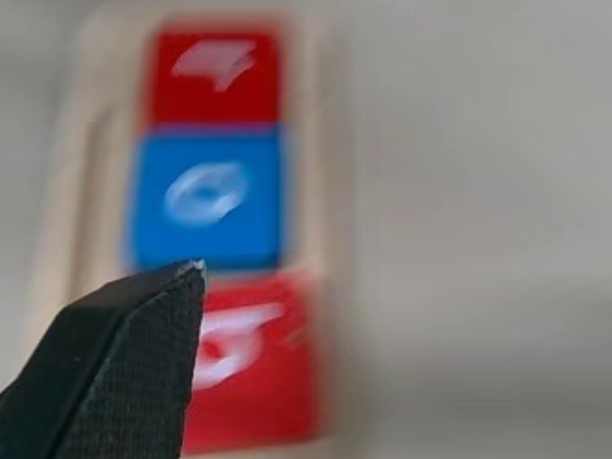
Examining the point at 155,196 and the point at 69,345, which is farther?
the point at 155,196

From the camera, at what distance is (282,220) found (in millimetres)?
152

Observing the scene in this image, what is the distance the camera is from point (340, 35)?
0.586ft

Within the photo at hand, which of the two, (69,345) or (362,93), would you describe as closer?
(69,345)

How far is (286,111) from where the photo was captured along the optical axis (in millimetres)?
164

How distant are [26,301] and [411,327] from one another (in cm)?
7.8

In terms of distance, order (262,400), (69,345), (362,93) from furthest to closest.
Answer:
(362,93)
(262,400)
(69,345)

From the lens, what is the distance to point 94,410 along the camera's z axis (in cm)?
6.7

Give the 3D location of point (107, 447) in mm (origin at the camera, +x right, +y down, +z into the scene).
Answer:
(-18, 20, 70)

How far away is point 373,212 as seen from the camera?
157 mm

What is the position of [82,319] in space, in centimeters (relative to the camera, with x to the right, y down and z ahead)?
(-2.3, 0.9, 7.7)

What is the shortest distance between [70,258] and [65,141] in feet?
0.096

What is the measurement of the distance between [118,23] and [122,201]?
0.050m

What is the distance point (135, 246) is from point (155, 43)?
0.170ft

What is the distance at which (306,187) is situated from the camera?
0.157m

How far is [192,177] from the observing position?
15.5 cm

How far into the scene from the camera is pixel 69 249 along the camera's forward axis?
15.8 centimetres

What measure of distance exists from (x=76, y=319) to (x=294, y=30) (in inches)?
4.63

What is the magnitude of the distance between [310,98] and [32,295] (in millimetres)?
72

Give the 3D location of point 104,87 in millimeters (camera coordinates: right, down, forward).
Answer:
(-46, -33, 172)

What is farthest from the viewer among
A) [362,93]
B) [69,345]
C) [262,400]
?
[362,93]

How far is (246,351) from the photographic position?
5.36 inches

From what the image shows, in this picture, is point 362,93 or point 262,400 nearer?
point 262,400
